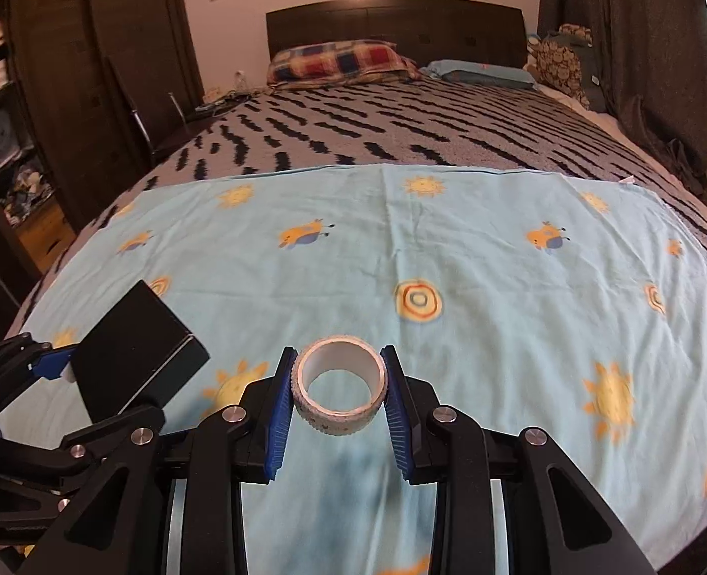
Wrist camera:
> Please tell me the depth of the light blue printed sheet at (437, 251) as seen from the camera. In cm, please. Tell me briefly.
It's roughly 29.9 centimeters from the lens.
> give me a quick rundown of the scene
This is a bedroom with a large bed that has a dark headboard, a striped cover and pillows at the far end. A light blue sheet printed with suns and birds is spread over the near part. In front, black grippers with blue pads hold a white ring-shaped roll and a black box.
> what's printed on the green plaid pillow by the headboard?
The plaid pillow by the headboard is mostly red, not green, and it just has a checked pattern.
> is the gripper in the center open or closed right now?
It's partly open, with its jaws closed in on a roll of tape.
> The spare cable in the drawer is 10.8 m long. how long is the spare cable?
10.8 m
